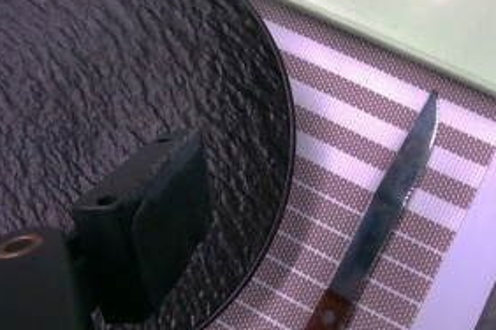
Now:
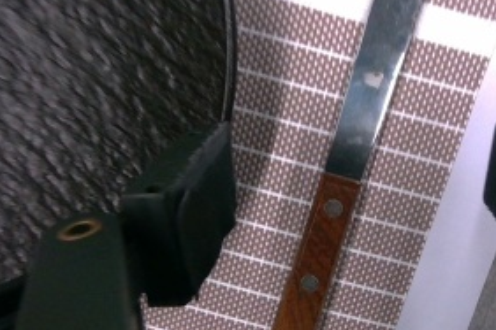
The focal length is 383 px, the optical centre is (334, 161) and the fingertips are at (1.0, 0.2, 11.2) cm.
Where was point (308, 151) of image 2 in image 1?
[319, 272]
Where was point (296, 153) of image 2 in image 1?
[310, 271]
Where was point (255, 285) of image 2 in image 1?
out of view
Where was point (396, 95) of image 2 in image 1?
[387, 244]
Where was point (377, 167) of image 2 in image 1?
[365, 294]
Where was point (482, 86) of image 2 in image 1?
[449, 251]
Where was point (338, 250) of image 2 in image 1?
out of view
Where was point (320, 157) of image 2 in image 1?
[327, 277]
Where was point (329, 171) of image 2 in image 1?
[331, 288]
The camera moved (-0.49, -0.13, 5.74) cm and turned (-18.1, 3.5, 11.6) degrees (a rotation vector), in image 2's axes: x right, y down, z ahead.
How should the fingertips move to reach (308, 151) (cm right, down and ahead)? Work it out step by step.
In image 1: (319, 272)
Lens distortion: small
With the camera's turn undone = (319, 272) rotated by (18.1, -3.5, -11.6) degrees = (306, 152)
Parallax in x = 306 − 308 = -2 px, too small to triangulate
Depth ≈ 13.0 cm
Right of the camera = (x − centre x) × depth ÷ focal length = (308 − 334) × 13.0 ÷ 383 = -0.9 cm
Down from the camera = (y − centre y) × depth ÷ focal length = (151 − 161) × 13.0 ÷ 383 = -0.3 cm
Offset = (right, down, depth) − fingertips = (-0.9, -0.3, 13.0) − (1.0, 0.2, 11.2) = (-1.9, -0.5, 1.8) cm
Is that point where the fingertips would close? no
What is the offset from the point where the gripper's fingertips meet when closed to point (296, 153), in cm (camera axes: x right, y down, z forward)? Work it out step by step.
In image 1: (310, 271)
Lens distortion: small
With the camera's turn undone = (310, 271) rotated by (18.1, -3.5, -11.6) degrees = (298, 153)
Parallax in x = 298 − 296 = 2 px, too small to triangulate
Depth ≈ 13.0 cm
Right of the camera = (x − centre x) × depth ÷ focal length = (296 − 334) × 13.0 ÷ 383 = -1.3 cm
Down from the camera = (y − centre y) × depth ÷ focal length = (153 − 161) × 13.0 ÷ 383 = -0.3 cm
Offset = (right, down, depth) − fingertips = (-1.3, -0.3, 13.0) − (1.0, 0.2, 11.2) = (-2.3, -0.5, 1.8) cm
Is that point where the fingertips would close? no
